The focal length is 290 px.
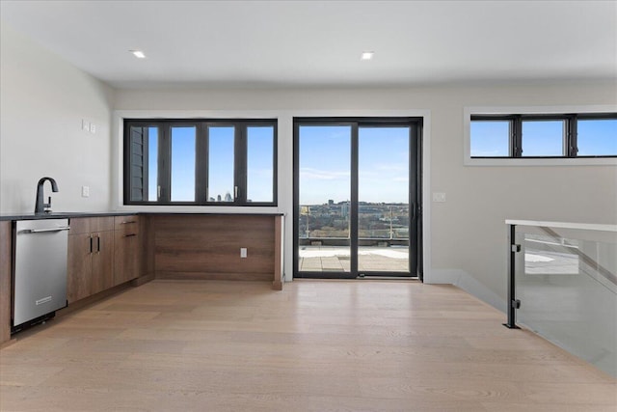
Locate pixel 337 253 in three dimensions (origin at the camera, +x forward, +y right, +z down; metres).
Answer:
(4.13, 0.42, 0.67)

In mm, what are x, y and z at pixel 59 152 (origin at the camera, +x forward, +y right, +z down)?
(3148, -2680, -570)

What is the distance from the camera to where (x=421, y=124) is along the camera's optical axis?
403cm

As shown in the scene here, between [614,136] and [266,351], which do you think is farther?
[614,136]

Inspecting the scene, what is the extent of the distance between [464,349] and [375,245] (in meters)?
2.20

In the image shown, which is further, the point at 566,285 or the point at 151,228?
the point at 151,228

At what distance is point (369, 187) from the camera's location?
4.12 m

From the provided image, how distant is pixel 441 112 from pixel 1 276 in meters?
4.65

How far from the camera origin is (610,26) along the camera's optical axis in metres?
2.61

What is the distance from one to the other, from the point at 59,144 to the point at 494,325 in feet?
15.1

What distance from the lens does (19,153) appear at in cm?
271

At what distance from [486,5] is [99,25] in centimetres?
331

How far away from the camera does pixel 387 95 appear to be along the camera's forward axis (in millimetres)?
3947

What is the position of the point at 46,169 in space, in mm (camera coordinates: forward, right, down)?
(2994, -2677, -375)

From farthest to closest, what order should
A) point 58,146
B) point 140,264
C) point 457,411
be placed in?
point 140,264, point 58,146, point 457,411

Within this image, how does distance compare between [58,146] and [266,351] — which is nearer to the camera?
[266,351]

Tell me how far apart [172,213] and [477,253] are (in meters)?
4.01

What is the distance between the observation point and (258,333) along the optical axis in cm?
226

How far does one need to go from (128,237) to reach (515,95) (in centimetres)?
520

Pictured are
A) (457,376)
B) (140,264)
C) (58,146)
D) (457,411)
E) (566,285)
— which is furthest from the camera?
(140,264)

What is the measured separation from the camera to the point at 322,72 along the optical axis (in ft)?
11.5

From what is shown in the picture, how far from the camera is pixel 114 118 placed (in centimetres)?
402

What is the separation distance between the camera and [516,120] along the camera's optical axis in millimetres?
3947
